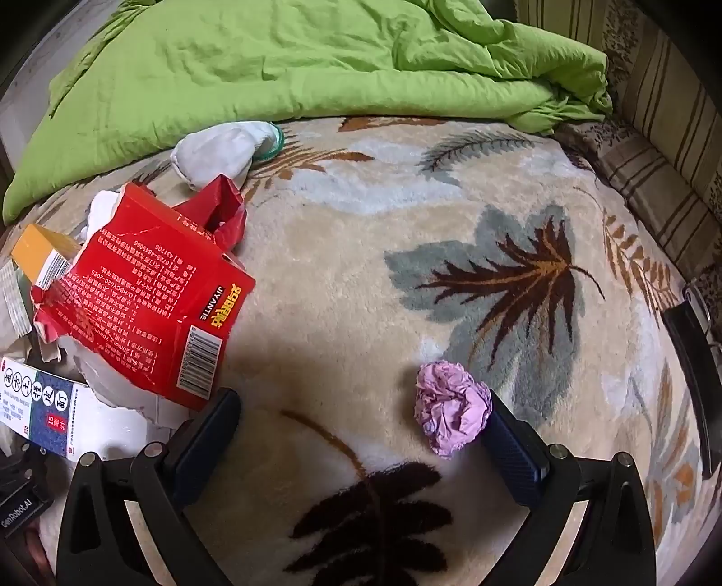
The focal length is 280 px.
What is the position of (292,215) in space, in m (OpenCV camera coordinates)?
(-0.038, -0.057, 0.155)

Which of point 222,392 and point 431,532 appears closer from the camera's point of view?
point 431,532

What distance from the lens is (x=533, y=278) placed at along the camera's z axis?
134 millimetres

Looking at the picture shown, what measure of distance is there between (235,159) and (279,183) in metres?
0.04

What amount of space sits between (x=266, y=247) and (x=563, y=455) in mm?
162

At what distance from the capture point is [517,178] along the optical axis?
195 mm

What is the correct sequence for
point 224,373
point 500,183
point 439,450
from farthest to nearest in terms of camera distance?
point 500,183 > point 224,373 > point 439,450

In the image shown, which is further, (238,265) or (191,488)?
(238,265)

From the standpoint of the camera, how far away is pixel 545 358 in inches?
4.20

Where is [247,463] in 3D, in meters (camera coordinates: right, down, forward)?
(-0.040, 0.056, 0.086)

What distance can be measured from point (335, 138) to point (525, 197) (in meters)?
0.17

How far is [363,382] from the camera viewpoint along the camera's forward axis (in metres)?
0.10

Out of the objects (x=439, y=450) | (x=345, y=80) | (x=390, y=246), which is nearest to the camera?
(x=439, y=450)

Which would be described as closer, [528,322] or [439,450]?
[439,450]

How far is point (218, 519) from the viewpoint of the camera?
0.07m

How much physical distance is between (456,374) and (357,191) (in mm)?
136

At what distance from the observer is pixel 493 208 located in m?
0.17

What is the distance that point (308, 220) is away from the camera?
0.15 meters

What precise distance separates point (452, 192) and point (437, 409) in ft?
0.51

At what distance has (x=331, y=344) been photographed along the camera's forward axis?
11.4 centimetres

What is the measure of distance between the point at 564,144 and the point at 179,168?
47.6cm

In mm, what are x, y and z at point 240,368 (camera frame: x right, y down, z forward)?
(-48, 24, 108)

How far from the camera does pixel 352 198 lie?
0.552ft
